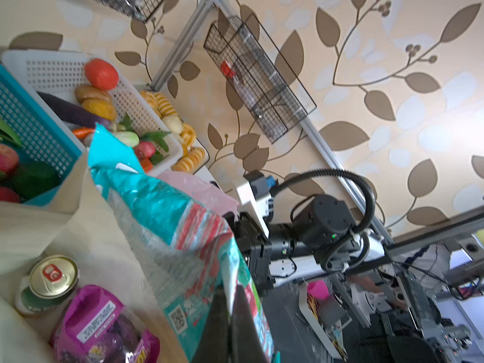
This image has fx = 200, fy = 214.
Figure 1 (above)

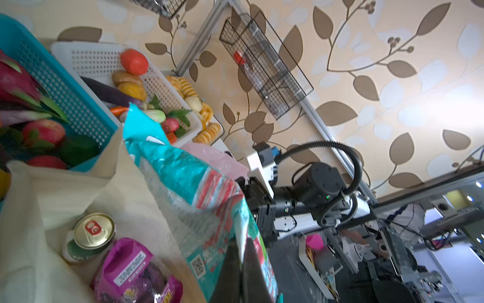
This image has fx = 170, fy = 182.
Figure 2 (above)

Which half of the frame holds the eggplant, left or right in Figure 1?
left
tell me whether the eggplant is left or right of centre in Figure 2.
left
